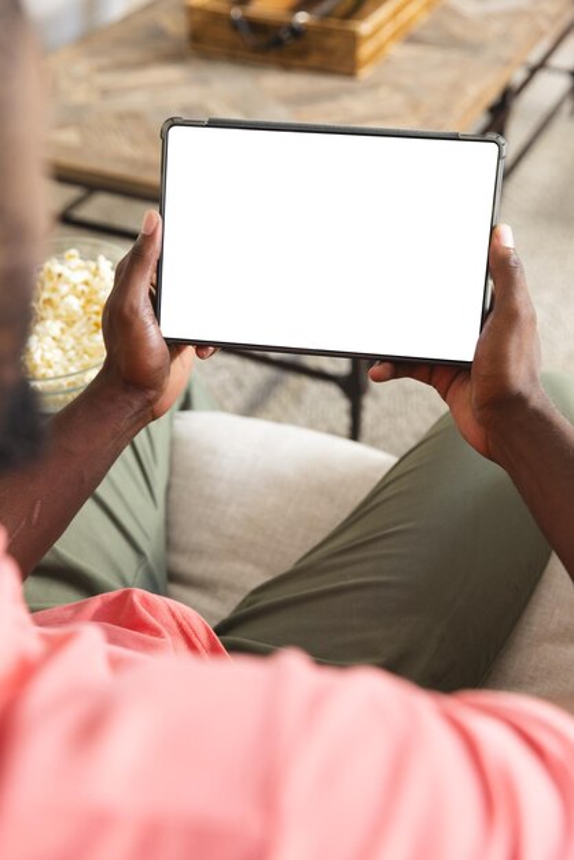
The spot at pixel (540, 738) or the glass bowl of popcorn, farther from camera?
the glass bowl of popcorn
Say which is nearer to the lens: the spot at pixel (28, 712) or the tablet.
the spot at pixel (28, 712)
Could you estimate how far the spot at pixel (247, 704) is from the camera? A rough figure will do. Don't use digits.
seven hundred forty-seven millimetres
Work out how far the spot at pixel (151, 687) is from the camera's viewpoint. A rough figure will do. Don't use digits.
seven hundred fifty-three millimetres
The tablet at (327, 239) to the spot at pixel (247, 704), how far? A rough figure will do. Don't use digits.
five hundred nineteen millimetres
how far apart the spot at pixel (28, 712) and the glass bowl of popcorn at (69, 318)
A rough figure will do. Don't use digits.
six hundred sixty-two millimetres
